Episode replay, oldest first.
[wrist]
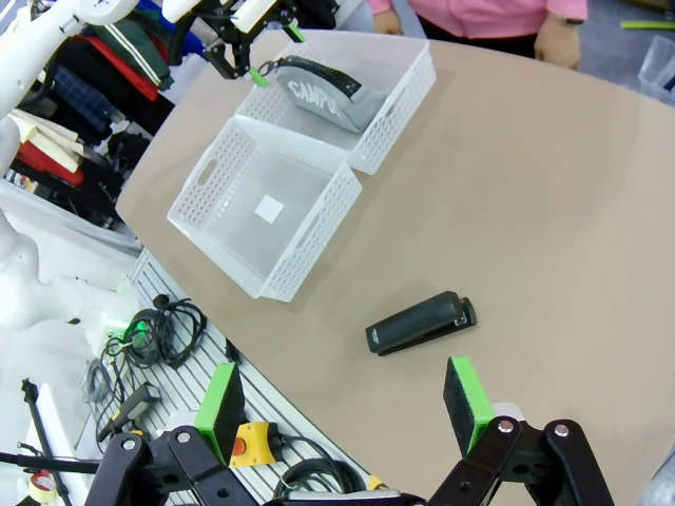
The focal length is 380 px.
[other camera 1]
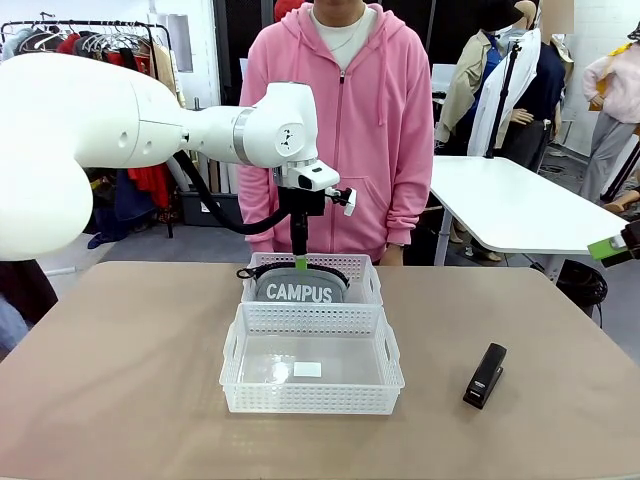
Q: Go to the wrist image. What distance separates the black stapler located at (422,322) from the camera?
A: ~0.381 meters
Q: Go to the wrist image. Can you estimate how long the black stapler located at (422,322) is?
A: ~0.121 meters
